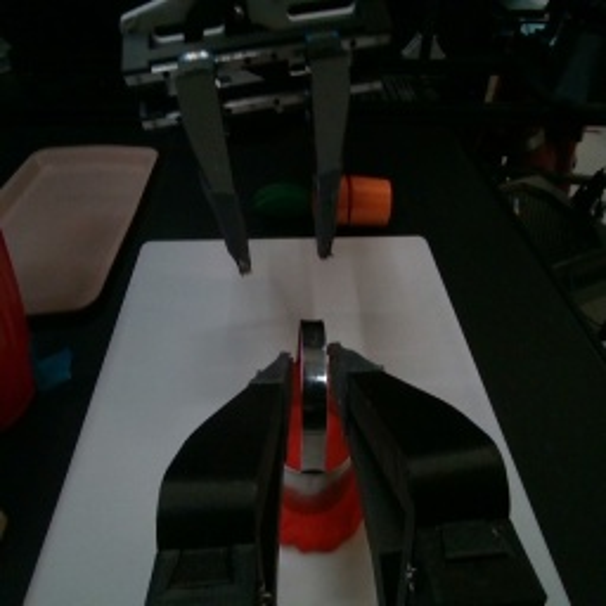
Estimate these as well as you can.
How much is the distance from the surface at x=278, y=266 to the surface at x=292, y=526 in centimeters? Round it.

Approx. 17cm.

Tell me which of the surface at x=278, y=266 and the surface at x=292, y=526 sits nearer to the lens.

The surface at x=292, y=526.

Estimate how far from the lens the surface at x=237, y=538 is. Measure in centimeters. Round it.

Approx. 7cm.

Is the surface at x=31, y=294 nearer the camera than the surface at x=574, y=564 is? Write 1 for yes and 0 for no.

0

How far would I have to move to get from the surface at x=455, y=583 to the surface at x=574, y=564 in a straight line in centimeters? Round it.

Approx. 17cm.

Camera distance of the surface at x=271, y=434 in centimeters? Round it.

Approx. 9cm.

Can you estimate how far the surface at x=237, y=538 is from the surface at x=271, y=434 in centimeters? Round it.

Approx. 2cm.

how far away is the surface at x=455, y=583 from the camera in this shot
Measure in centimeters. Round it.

Approx. 6cm.

